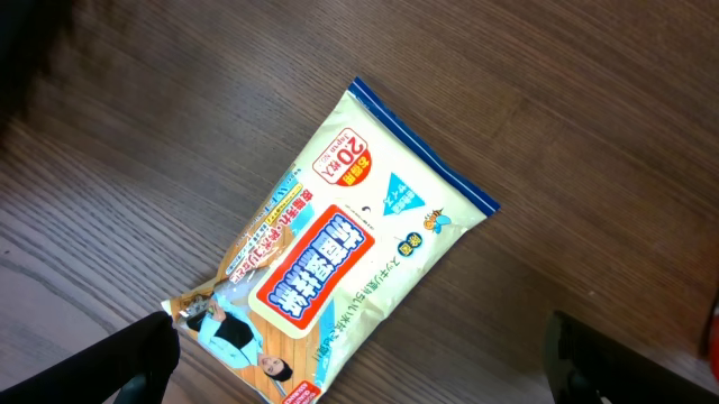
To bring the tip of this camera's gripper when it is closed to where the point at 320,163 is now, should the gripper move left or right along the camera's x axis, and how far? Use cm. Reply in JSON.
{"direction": "left", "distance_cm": 2.6}

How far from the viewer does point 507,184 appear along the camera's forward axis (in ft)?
0.91

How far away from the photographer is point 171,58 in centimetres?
27.4

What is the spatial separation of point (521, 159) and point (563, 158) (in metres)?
0.03

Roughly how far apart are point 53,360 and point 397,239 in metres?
0.31

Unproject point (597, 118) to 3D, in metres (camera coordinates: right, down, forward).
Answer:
(0.177, -0.063, 0.270)

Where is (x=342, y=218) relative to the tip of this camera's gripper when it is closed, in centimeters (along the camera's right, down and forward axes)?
(-1.2, -2.3, 15.8)

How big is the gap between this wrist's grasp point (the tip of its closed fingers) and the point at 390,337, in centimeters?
21.5

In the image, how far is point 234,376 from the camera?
0.997ft

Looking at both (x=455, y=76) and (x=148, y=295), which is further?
(x=148, y=295)

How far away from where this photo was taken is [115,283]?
29.6 cm

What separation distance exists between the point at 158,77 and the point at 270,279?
17.6 centimetres

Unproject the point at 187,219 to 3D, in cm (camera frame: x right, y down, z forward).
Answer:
(-13.7, 1.3, 28.8)

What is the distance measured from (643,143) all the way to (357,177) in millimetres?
217

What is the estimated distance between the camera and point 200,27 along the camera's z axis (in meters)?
0.27

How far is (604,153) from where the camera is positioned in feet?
0.90

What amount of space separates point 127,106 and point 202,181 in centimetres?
8.1

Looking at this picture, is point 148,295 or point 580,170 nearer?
point 580,170

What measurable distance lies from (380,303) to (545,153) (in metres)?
0.17

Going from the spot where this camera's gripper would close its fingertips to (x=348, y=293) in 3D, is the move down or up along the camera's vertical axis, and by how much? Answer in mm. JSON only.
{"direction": "down", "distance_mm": 30}

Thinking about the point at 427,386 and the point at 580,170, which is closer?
the point at 580,170

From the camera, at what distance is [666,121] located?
0.883ft

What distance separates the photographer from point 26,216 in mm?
291

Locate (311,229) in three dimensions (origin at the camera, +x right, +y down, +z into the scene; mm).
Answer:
(-33, 18, 252)

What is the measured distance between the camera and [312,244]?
0.25m
